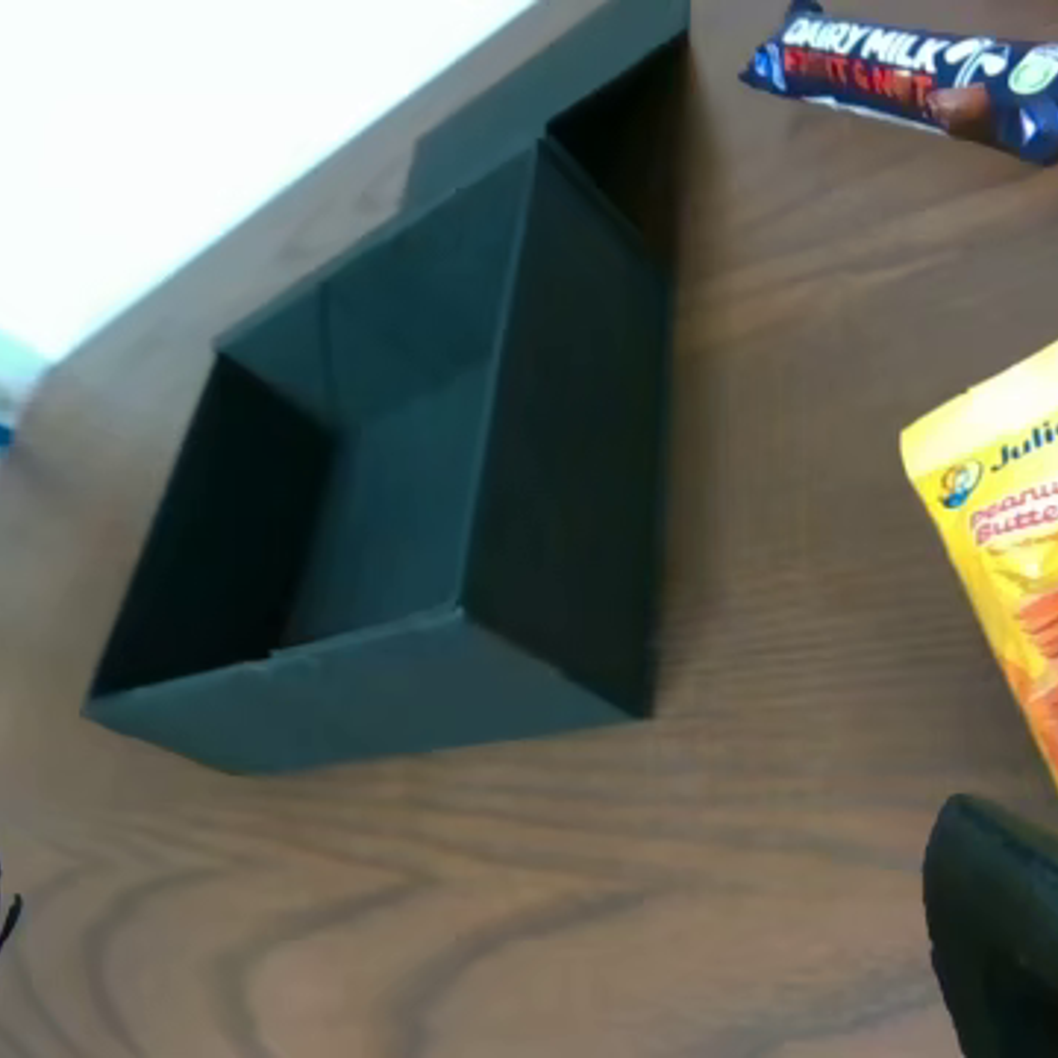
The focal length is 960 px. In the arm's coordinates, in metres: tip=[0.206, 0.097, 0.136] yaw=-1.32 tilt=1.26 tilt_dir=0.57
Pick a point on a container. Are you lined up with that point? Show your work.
Container: pixel (401, 501)
Where the gripper would land, going straight down: below the image
Error right in the image ≈ -0.167 m
Error up in the image ≈ 0.240 m
Image right, in the arm's axes = (cos(yaw), sin(yaw)) = (cos(-1.32), sin(-1.32)) = (0.248, -0.969)
Image up, in the arm's axes = (-sin(yaw), cos(yaw)) = (0.969, 0.248)
Move = error right × image right + error up × image up = -0.167 × (0.248, -0.969) + 0.240 × (0.969, 0.248) = (0.191, 0.221) m
Goal = tip + move = (0.206, 0.097) + (0.191, 0.221) = (0.397, 0.318) m
Distance to move = √(0.191² + 0.221²) = 0.292 m
Lined up (within 0.02 m)? 0.292 ≥ 0.02, so no
